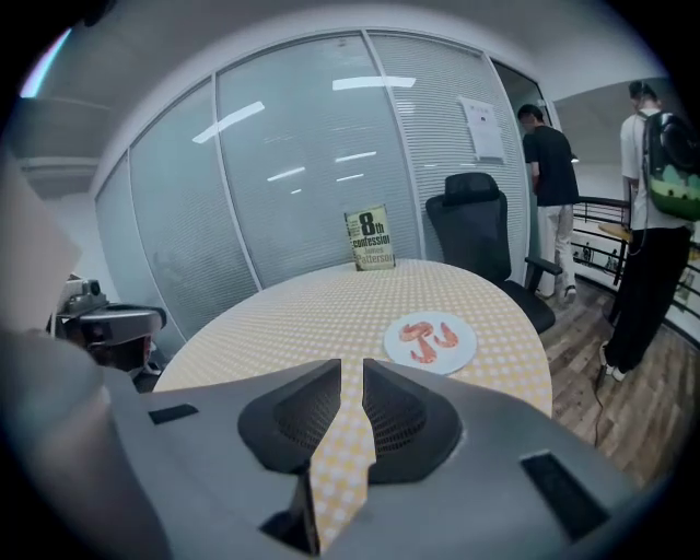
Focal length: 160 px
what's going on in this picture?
a gripper is held over a round table with a book and a plate of shrimp-like pieces on it, while two people stand off to the right near a railing.
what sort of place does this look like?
it looks like an office with glass partition walls and a wood-look floor.
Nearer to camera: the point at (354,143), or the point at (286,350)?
the point at (286,350)
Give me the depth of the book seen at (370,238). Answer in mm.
641 millimeters
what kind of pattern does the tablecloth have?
yellow and white checks
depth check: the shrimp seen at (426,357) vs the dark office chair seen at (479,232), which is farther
the dark office chair
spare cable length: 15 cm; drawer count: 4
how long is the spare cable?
the spare cable is 15 cm long.
